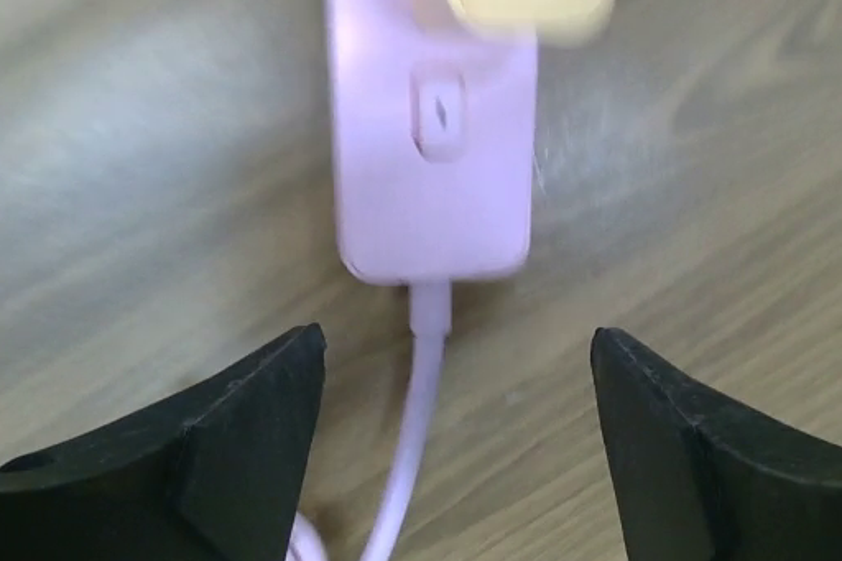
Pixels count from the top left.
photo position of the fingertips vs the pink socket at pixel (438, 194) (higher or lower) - lower
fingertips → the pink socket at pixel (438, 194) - 3 cm
